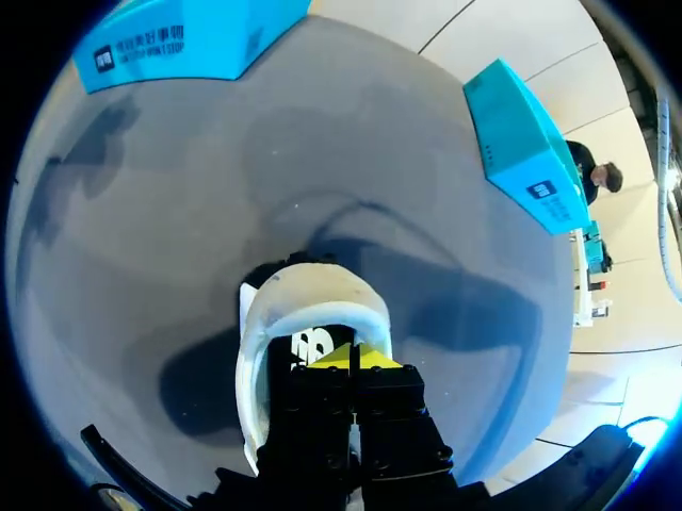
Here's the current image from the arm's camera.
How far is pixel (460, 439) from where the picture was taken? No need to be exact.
23 cm
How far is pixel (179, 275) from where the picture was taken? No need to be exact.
14 cm
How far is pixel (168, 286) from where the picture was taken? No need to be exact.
14 cm
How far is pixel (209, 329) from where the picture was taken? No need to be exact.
15 cm
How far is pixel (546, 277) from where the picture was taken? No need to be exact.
39 cm
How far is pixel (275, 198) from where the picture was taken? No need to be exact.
19 cm
